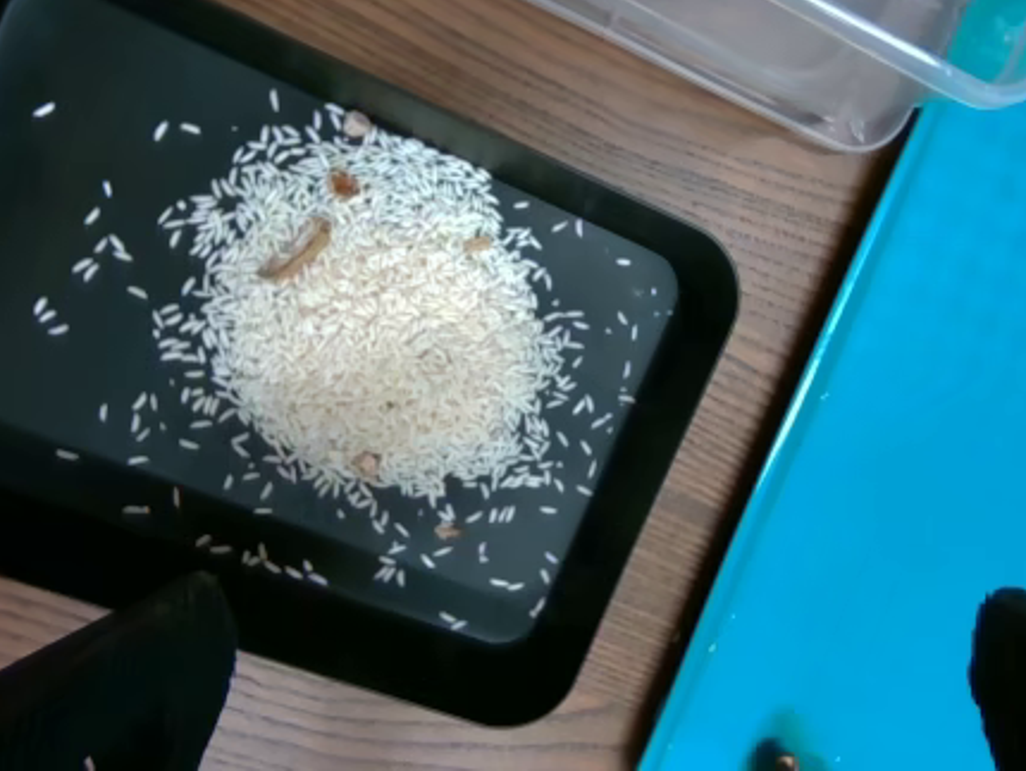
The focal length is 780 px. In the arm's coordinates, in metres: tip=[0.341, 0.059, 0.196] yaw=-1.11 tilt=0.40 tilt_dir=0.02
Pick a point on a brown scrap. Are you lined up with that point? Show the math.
Brown scrap: at (282, 268)
Going straight down, the gripper lands at: (508, 383)
Gap right in the image ≈ -0.078 m
Gap up in the image ≈ 0.042 m
Image right, in the arm's axes = (cos(yaw), sin(yaw)) = (cos(-1.11), sin(-1.11)) = (0.445, -0.896)
Image up, in the arm's axes = (-sin(yaw), cos(yaw)) = (0.896, 0.445)
Move = gap right × image right + gap up × image up = -0.078 × (0.445, -0.896) + 0.042 × (0.896, 0.445) = (0.003, 0.089) m
New position = tip + move = (0.341, 0.059) + (0.003, 0.089) = (0.344, 0.148) m
Distance to move = √(0.003² + 0.089²) = 0.089 m
Lined up (within 0.02 m)? 0.089 ≥ 0.02, so no
